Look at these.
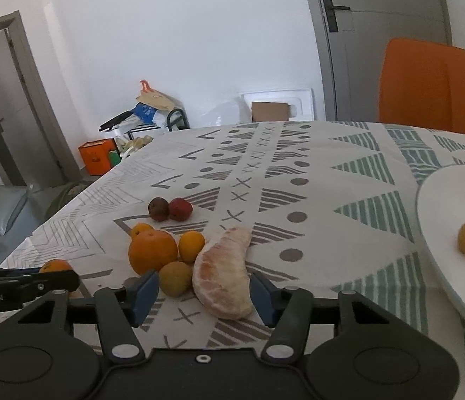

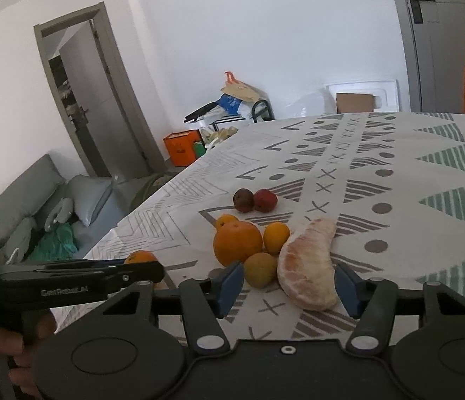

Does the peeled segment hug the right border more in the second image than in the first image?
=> yes
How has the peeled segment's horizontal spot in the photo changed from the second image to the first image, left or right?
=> left
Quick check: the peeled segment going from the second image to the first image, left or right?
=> left
